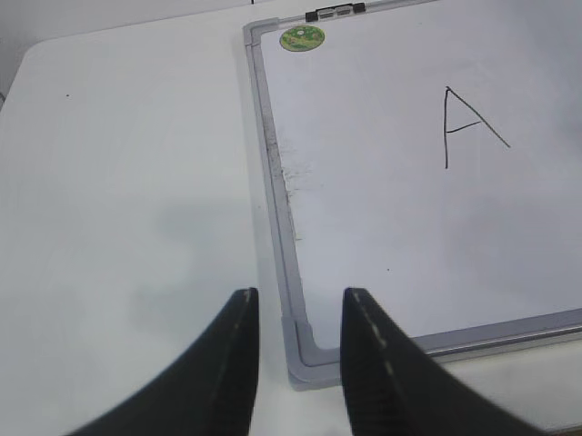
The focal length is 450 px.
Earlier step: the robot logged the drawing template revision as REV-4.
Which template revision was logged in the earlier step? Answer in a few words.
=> REV-4
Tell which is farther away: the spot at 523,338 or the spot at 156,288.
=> The spot at 156,288.
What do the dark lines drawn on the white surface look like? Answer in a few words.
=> An unfinished letter A
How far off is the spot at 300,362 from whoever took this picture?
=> 30.0 cm.
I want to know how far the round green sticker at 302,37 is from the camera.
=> 54.1 cm.
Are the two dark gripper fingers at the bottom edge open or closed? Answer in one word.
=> Open
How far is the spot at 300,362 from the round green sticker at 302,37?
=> 39.0 cm.
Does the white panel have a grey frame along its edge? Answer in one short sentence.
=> Yes, it has a grey frame.
